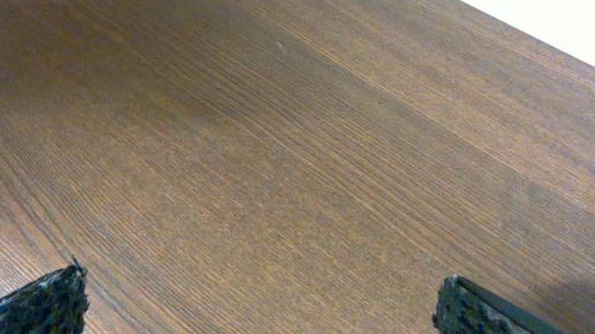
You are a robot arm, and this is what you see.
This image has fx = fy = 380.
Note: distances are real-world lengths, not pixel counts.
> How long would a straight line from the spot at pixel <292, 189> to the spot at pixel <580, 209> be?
About 0.227 metres.
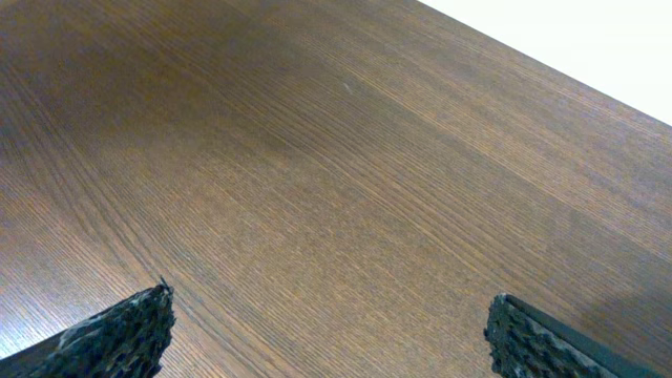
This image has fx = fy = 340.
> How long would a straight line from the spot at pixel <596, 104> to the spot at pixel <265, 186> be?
About 0.353 metres.
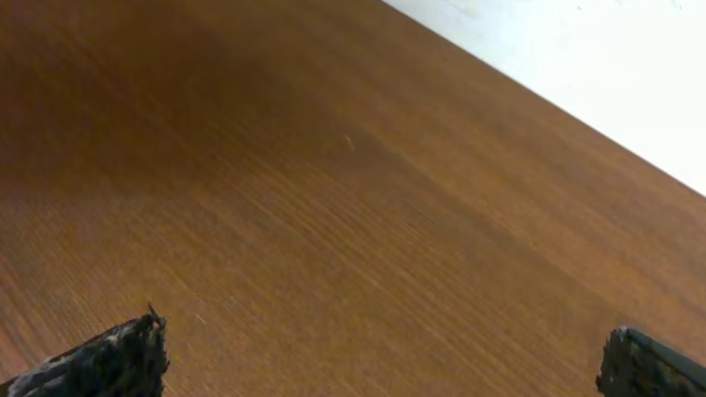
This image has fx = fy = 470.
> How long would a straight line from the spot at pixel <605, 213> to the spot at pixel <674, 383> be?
About 0.334 metres.
